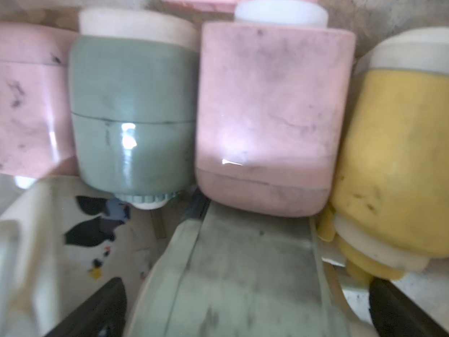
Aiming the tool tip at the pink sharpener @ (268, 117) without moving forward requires 0.9 cm to the right and 6.2 cm up.
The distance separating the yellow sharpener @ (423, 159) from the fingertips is 7.7 cm.
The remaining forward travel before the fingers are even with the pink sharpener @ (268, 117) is 1.4 cm.
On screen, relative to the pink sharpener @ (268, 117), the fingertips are lower.
